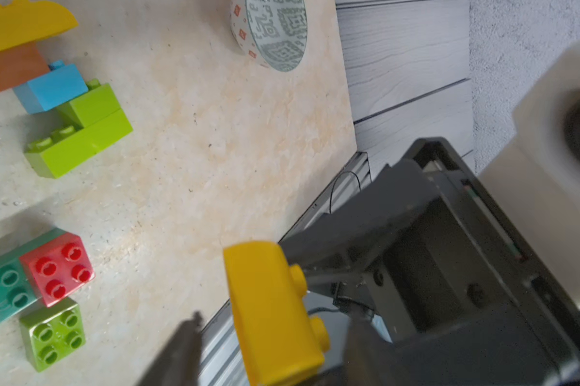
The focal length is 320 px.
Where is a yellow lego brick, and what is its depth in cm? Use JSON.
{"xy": [17, 24], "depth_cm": 19.0}
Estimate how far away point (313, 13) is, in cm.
52.9
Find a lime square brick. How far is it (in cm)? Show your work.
Position in the image: (53, 327)
Edge pixels: (42, 308), (64, 357)
Apparent size = √((64 − 42)² + (357 − 308)²) = 54 px
True size ≈ 3.7 cm
Distance = focal length × true size / apparent size = 320 × 3.7 / 54 = 21.9 cm
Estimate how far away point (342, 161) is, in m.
0.64
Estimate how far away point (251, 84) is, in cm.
41.0
